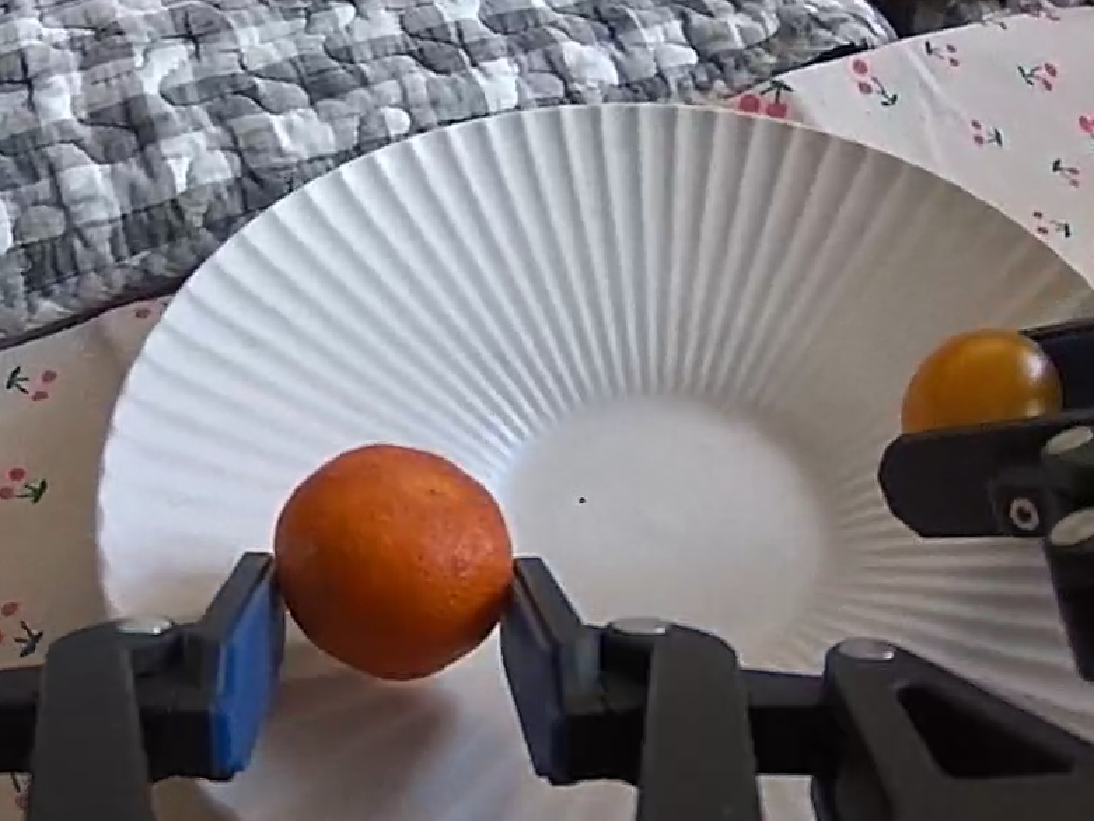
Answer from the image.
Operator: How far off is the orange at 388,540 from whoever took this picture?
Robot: 13.6 cm.
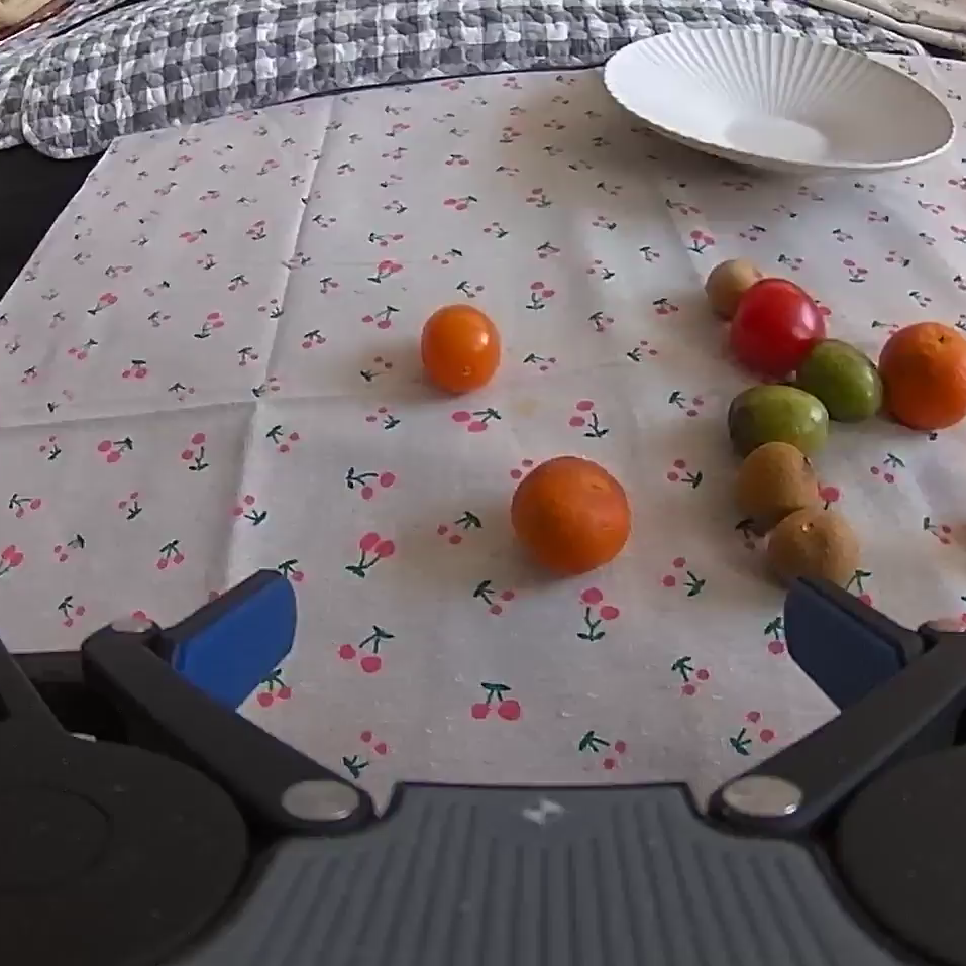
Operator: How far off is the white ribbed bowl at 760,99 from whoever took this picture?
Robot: 45.7 cm.
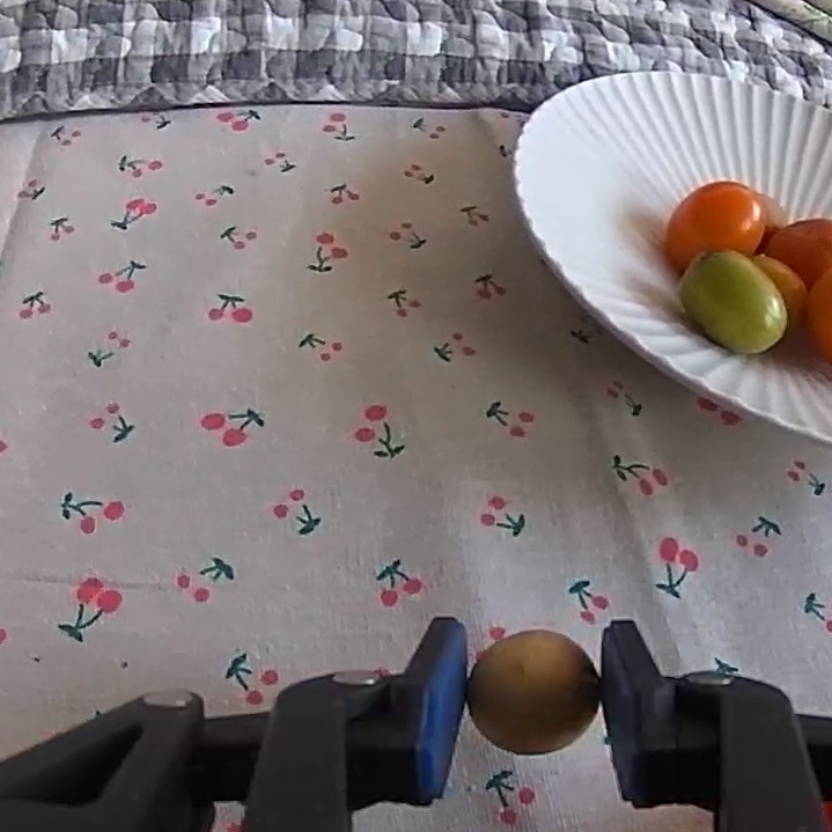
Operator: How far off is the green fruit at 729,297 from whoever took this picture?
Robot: 25.5 cm.
